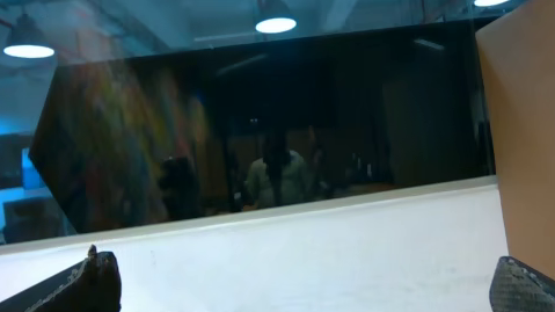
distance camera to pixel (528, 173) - 75.5 centimeters
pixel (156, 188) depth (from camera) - 95.2 centimeters
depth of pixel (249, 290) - 93.5 centimeters
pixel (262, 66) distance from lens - 92.9 centimeters
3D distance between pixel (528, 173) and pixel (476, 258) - 27.2 centimeters
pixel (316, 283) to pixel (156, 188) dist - 45.8 centimeters
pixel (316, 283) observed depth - 92.8 centimeters
